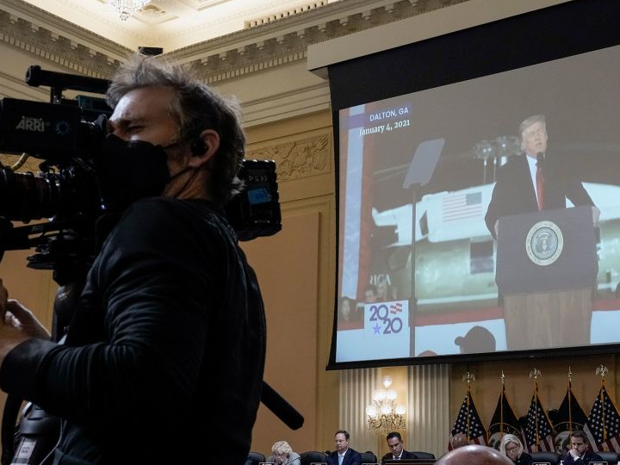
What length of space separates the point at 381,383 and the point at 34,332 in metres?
10.0

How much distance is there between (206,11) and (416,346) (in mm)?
5812

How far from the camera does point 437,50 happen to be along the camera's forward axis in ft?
37.7

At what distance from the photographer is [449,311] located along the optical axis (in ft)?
35.1

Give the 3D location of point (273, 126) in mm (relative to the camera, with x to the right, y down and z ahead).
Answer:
(-476, -1385, 13338)

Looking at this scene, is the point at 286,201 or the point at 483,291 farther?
the point at 286,201

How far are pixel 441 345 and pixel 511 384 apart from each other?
806 mm

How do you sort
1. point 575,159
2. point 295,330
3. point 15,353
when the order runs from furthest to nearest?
point 295,330 → point 575,159 → point 15,353

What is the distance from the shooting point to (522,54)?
35.5ft

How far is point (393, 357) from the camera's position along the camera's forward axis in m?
10.9

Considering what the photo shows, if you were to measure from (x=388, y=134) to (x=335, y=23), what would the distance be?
1.85m

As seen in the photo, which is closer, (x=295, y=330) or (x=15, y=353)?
(x=15, y=353)

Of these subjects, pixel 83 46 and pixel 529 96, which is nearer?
pixel 529 96

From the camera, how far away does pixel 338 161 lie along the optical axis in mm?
11876

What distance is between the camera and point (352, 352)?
1132cm

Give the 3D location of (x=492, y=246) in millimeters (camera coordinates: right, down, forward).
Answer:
(1861, 144, 10474)

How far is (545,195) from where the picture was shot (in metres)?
10.2

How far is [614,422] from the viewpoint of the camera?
968 centimetres

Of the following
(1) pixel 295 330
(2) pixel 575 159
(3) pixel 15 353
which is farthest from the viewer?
(1) pixel 295 330

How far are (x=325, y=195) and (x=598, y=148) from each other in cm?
366

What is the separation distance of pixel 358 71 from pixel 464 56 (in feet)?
4.53

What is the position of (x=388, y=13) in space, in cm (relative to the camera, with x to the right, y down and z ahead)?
(94, -262, 1215)

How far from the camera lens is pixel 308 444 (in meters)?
12.1
